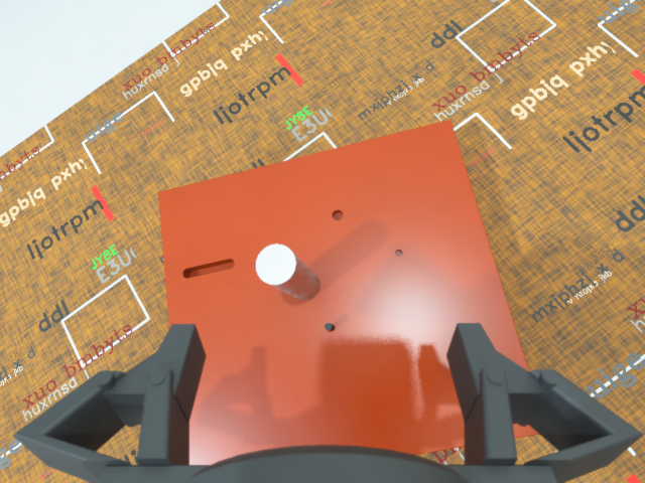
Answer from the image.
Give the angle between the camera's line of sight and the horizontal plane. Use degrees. 73 deg.
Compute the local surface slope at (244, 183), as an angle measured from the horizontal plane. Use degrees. 0 deg.
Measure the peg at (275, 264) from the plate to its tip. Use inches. 3 inches.
